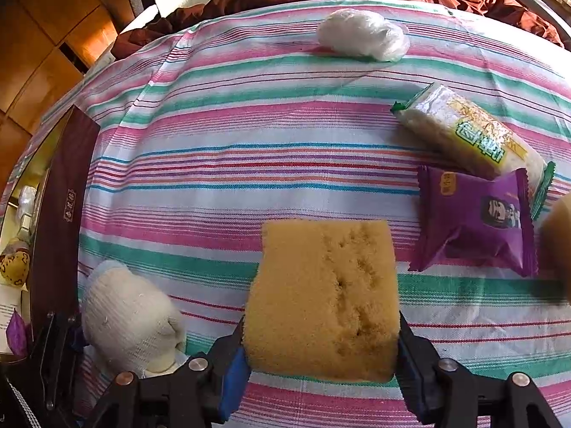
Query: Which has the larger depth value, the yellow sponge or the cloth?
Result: The cloth.
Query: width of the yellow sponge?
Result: 2.3 inches.
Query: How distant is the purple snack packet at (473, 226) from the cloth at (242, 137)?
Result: 6.0 inches.
